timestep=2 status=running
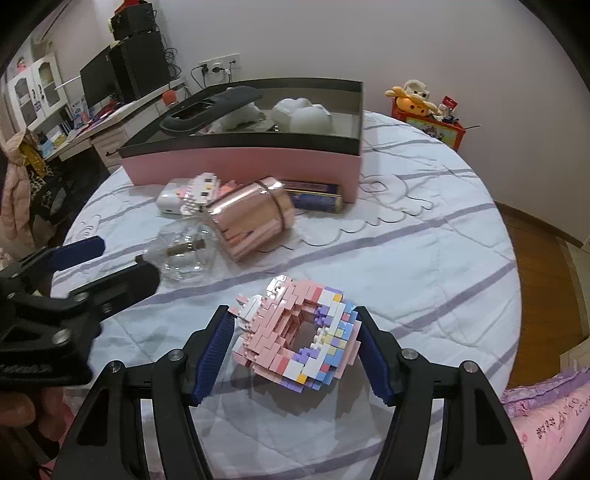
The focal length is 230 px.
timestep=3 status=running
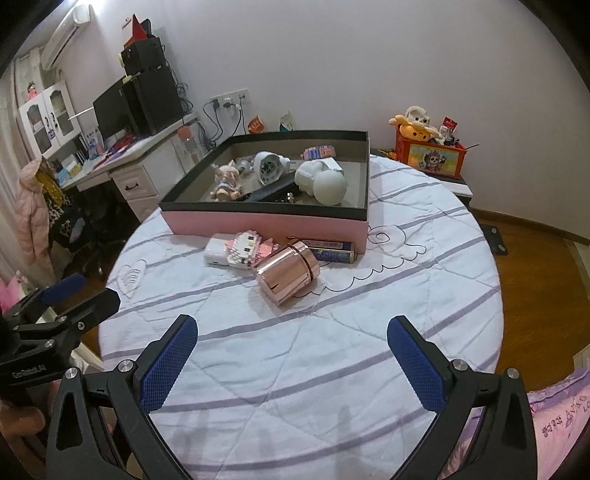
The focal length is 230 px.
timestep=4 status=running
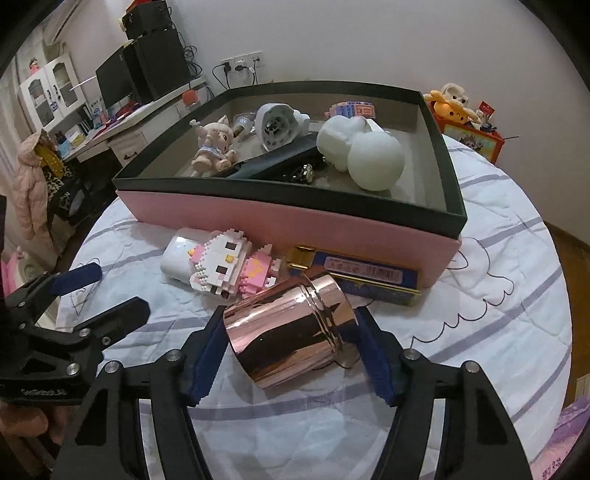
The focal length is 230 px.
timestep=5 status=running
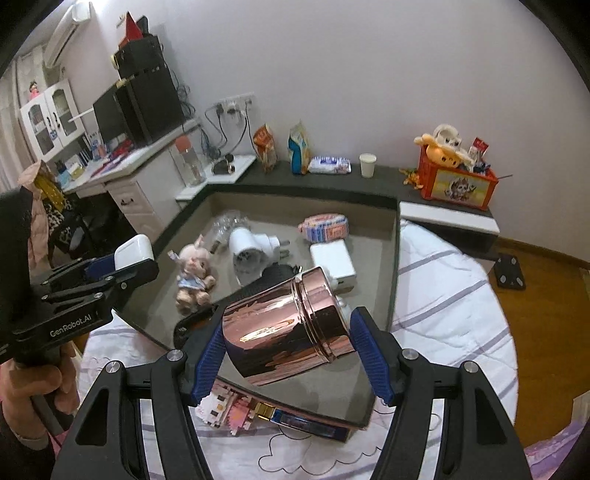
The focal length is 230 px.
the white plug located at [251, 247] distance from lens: 224 mm
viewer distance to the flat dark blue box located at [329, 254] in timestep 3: 239 mm
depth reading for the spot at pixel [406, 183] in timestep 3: 319 mm
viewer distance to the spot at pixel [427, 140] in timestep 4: 159 mm
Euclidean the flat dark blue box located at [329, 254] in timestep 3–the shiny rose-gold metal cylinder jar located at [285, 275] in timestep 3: 61 mm
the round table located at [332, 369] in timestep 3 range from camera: 168 mm
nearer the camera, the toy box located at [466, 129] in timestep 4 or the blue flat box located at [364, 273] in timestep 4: The blue flat box
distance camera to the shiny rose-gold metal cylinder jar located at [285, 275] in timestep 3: 203 mm
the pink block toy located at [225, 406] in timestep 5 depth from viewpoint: 156 mm
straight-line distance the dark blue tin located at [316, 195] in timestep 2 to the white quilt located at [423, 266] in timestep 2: 98 mm
